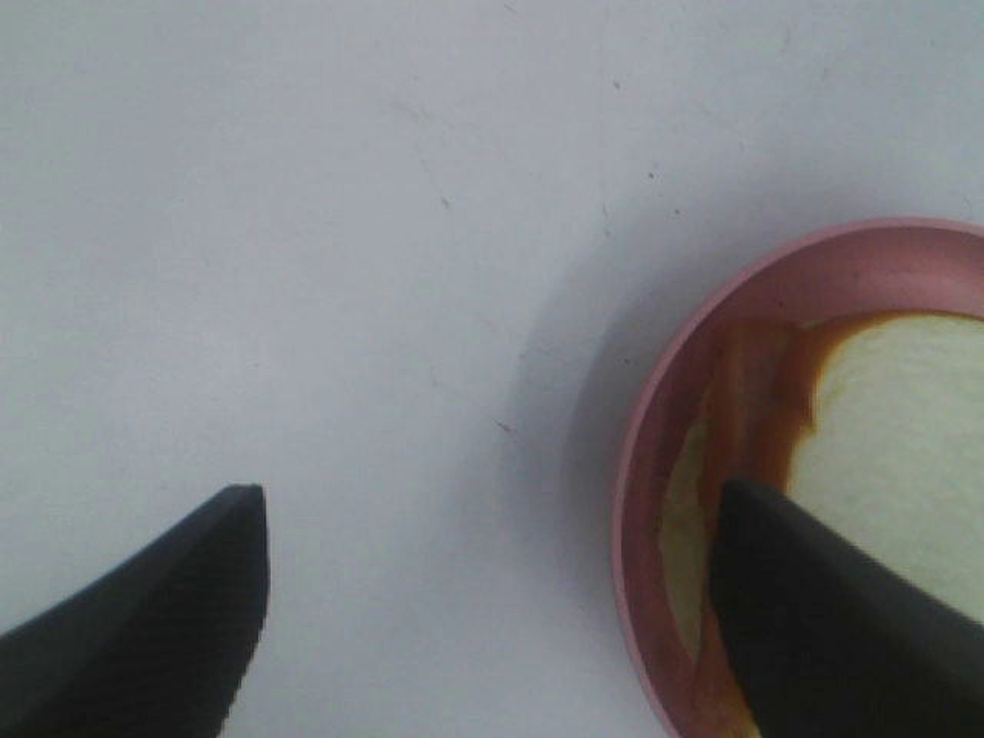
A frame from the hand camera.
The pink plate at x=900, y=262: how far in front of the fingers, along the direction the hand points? 15.1 centimeters
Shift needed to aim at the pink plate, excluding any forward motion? 14.2 centimeters right; 0.3 centimeters up
